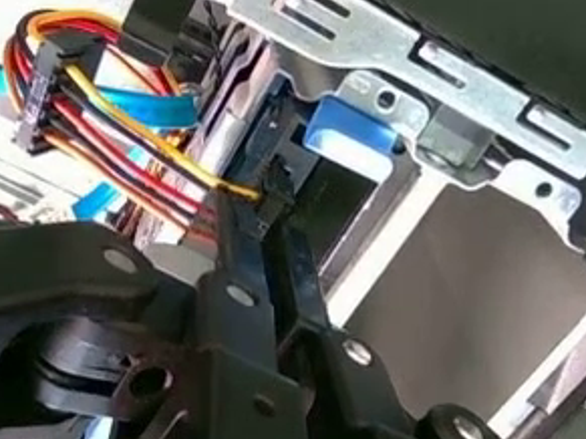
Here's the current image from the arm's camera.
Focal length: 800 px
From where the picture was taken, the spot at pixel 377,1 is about 13.1 centimeters away.
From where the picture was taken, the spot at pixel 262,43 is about 18.6 centimeters away.
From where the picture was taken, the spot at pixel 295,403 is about 9.6 centimeters away.
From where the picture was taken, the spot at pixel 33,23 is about 16.1 centimeters away.
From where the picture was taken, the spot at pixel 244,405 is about 9.0 centimeters away.
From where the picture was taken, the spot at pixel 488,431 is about 12.1 centimeters away.
